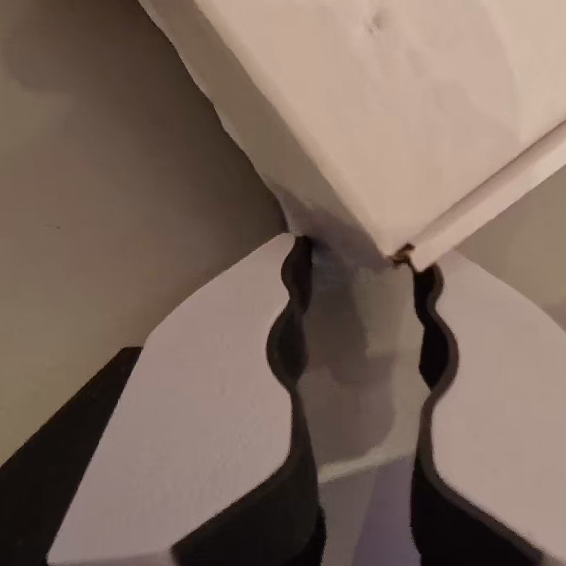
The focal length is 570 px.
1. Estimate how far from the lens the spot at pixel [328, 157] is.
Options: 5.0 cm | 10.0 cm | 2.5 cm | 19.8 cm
10.0 cm
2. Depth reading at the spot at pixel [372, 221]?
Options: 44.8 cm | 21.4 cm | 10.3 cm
10.3 cm
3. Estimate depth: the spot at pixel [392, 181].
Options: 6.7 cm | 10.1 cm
10.1 cm
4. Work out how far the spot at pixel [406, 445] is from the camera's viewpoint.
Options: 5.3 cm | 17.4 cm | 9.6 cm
17.4 cm
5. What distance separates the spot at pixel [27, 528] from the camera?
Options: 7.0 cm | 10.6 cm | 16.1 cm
7.0 cm
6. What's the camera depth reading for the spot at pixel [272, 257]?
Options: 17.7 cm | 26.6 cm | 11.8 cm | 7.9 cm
11.8 cm
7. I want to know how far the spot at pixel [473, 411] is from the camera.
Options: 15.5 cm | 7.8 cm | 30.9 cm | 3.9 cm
7.8 cm
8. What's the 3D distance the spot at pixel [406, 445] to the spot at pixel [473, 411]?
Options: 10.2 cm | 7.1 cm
10.2 cm
